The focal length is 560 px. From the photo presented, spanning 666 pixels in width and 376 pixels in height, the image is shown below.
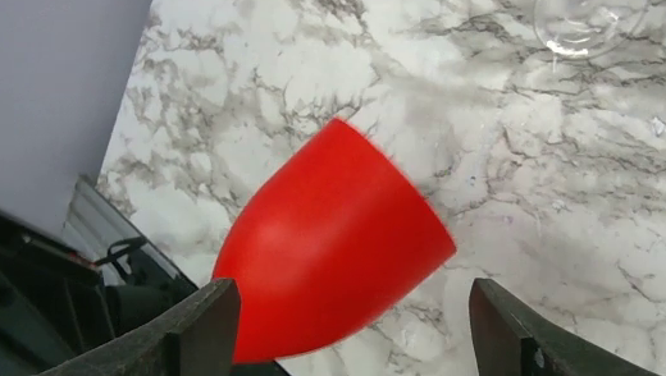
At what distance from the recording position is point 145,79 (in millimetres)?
694

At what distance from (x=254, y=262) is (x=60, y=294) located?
0.12 metres

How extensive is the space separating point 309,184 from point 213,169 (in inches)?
14.43

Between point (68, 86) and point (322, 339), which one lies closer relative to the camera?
point (322, 339)

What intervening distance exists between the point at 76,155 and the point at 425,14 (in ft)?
1.79

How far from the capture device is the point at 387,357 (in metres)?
0.39

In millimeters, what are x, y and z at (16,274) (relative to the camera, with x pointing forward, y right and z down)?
(262, -144, 40)

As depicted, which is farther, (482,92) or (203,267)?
(203,267)

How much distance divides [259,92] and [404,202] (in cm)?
35.2

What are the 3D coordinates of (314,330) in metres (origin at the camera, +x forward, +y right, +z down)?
(0.223, -0.007, 0.058)

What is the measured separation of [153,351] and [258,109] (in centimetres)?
45.2

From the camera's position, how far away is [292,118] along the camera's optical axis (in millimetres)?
499

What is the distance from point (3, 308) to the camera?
242 millimetres

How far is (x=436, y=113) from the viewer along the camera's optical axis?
39.3cm

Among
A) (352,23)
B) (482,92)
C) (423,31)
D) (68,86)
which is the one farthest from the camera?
(68,86)

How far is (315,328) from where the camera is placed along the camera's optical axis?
0.22 m

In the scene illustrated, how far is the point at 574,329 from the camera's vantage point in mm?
305

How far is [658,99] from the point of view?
11.52 inches

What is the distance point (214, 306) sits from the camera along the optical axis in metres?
0.13

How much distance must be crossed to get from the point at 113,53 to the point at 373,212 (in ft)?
2.09

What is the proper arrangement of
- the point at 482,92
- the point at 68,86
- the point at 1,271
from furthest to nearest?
1. the point at 68,86
2. the point at 482,92
3. the point at 1,271

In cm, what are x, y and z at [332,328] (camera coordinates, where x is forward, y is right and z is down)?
(22.4, 0.0, 5.7)

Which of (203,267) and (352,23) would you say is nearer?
(352,23)
